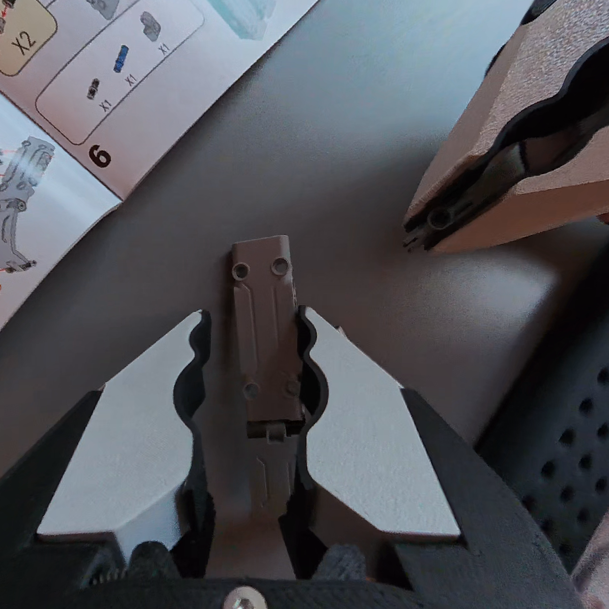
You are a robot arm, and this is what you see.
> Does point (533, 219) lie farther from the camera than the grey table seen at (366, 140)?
No.
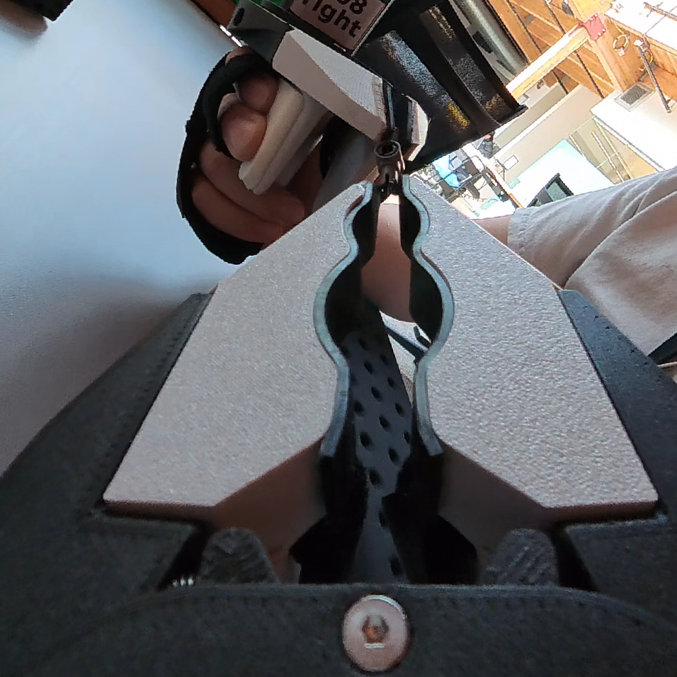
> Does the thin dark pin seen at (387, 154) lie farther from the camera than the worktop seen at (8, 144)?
No.
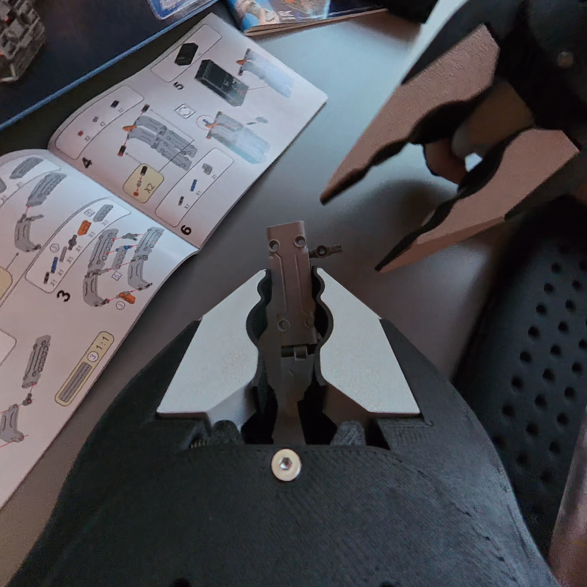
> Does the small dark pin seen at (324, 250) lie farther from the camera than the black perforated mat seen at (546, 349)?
No.
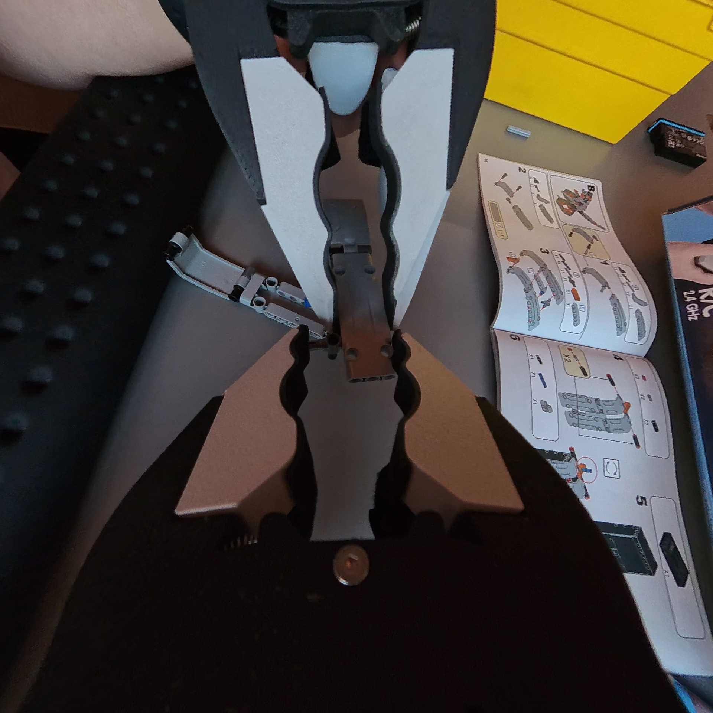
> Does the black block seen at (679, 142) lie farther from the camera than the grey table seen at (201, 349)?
Yes.
